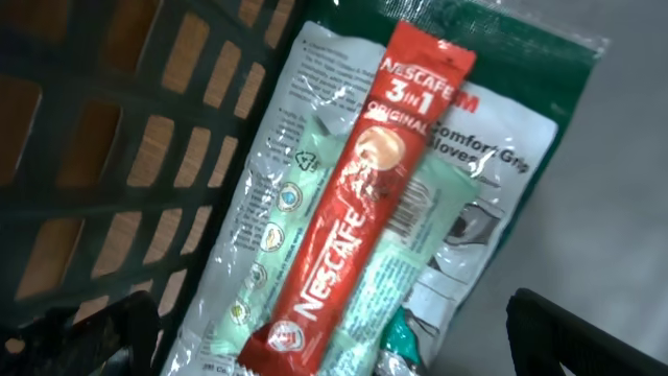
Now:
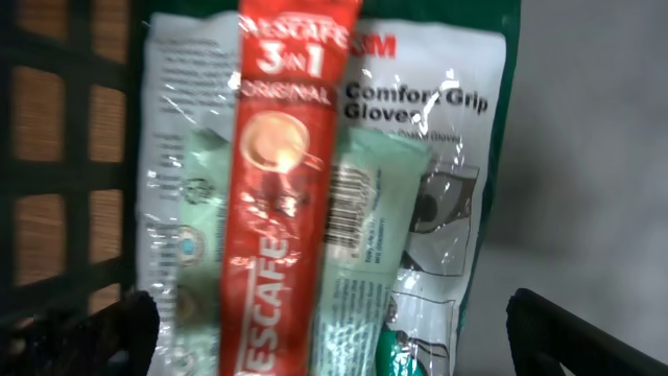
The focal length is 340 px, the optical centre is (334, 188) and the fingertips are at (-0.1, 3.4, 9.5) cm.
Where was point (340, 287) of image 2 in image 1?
[386, 261]
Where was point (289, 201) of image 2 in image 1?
[376, 190]
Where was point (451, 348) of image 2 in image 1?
[441, 333]
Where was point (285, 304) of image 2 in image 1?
[349, 259]
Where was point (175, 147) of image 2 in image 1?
[291, 123]
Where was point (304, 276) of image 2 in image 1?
[367, 244]
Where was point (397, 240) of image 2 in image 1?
[434, 242]
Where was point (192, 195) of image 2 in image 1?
[304, 164]
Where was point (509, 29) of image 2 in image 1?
[562, 121]
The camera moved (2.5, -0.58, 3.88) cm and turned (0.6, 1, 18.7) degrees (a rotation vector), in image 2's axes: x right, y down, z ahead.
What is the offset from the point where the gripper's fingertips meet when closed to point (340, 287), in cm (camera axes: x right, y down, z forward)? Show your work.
In image 1: (386, 261)
Lens distortion: small
Corrected for the turn = (386, 261) rotated by (-0.6, -1, -18.7) degrees = (401, 245)
Shift in x = 401 - 340 = 61 px
Pixels from centre = 401 - 334 = 67 px
Depth = (focal length * move right - pixels from centre * move ahead) / shift = (340 * 2.5 - 67 * 3.88) / 61 = (850 - 259.96) / 61 = 590.04 / 61 = 9.7 cm
Right of the camera = (x - centre x) * depth / focal length = (340 - 334) * 9.7 / 340 = 0.2 cm
Down from the camera = (y - centre y) * depth / focal length = (287 - 188) * 9.7 / 340 = 2.8 cm
Offset = (right, down, depth) - fingertips = (0.2, 2.8, 9.7) - (-0.1, 3.4, 9.5) = (0.3, -0.6, 0.2) cm
Between the fingers? yes
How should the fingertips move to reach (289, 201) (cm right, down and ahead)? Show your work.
In image 1: (376, 190)
Lens distortion: small
Corrected for the turn = (376, 190) rotated by (-0.6, -1, -18.7) degrees = (369, 181)
Shift in x = 369 - 289 = 80 px
Pixels from centre = 369 - 334 = 35 px
Depth = (focal length * move right - pixels from centre * move ahead) / shift = (340 * 2.5 - 35 * 3.88) / 80 = (850 - 135.8) / 80 = 714.2 / 80 = 8.9 cm
Right of the camera = (x - centre x) * depth / focal length = (289 - 334) * 8.9 / 340 = -1.2 cm
Down from the camera = (y - centre y) * depth / focal length = (201 - 188) * 8.9 / 340 = 0.3 cm
Offset = (right, down, depth) - fingertips = (-1.2, 0.3, 8.9) - (-0.1, 3.4, 9.5) = (-1.1, -3.1, -0.6) cm
Between the fingers? no
